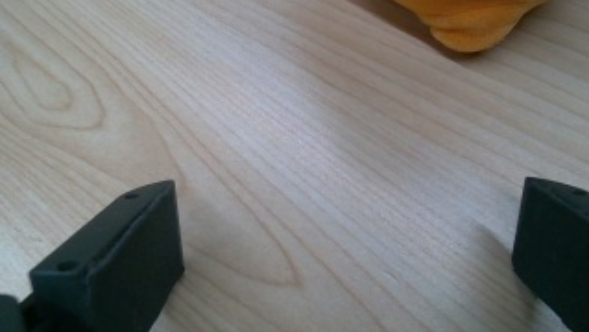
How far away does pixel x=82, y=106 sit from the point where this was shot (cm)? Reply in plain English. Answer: The distance from the camera to pixel x=82, y=106 is 12.8 cm.
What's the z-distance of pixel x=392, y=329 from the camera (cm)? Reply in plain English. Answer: The camera is separated from pixel x=392, y=329 by 9.2 cm.
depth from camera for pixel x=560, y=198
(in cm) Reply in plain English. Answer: Pixel x=560, y=198 appears at a camera distance of 7.2 cm.
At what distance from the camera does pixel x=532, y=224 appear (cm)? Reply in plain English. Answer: Pixel x=532, y=224 is at a depth of 7.9 cm.
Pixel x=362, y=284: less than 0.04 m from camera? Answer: No
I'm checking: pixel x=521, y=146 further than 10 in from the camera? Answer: No
